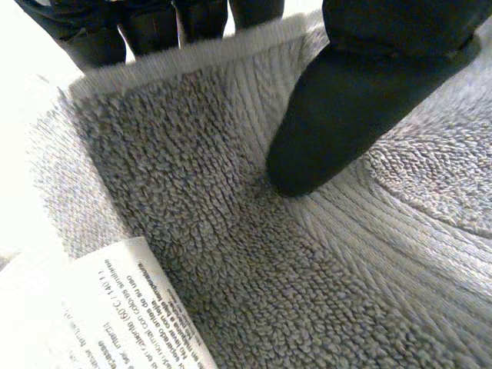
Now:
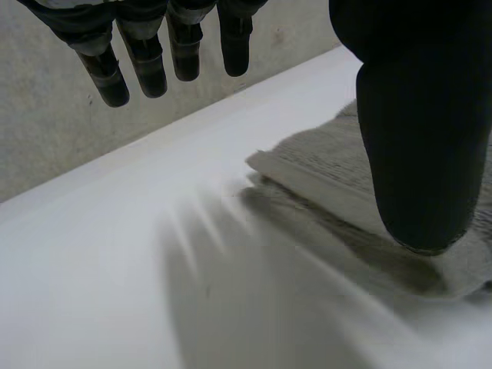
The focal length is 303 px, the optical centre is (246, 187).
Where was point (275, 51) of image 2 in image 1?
out of view
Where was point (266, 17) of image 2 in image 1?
out of view
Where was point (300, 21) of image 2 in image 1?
out of view
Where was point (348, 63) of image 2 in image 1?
out of view
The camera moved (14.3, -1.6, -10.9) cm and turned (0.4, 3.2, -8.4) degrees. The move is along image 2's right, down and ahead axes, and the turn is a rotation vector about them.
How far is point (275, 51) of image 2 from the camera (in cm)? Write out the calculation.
Same point in image 1: out of view, so can't triangulate
Estimated depth ~ 68.3 cm
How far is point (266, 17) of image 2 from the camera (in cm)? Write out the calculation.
Same point in image 1: out of view, so can't triangulate
Estimated depth ~ 64.9 cm
